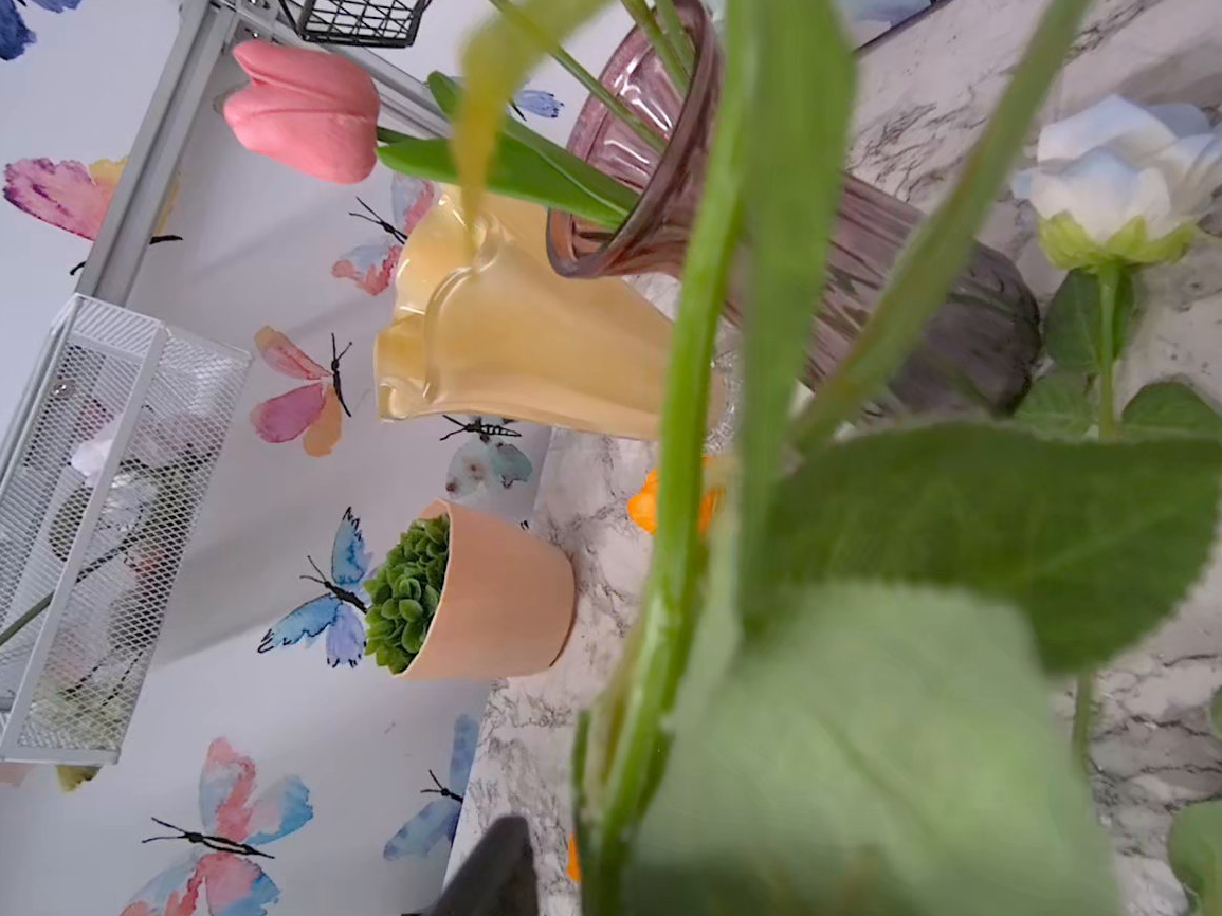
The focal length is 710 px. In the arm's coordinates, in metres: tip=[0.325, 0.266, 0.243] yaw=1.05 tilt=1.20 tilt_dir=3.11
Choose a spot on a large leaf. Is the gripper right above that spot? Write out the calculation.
Large leaf: at (869, 873)
Where the gripper would land: (684, 861)
Error right in the image ≈ 0.031 m
Error up in the image ≈ -0.002 m
Image right, in the arm's axes = (cos(yaw), sin(yaw)) = (cos(1.05), sin(1.05)) = (0.498, 0.867)
Image up, in the arm's axes = (-sin(yaw), cos(yaw)) = (-0.867, 0.498)
Move = error right × image right + error up × image up = 0.031 × (0.498, 0.867) + (-0.002) × (-0.867, 0.498) = (0.017, 0.026) m
Goal = tip + move = (0.325, 0.266) + (0.017, 0.026) = (0.342, 0.292) m
Length of the move = √(0.017² + 0.026²) = 0.031 m
Lined up (within 0.02 m)? 0.031 ≥ 0.02, so no
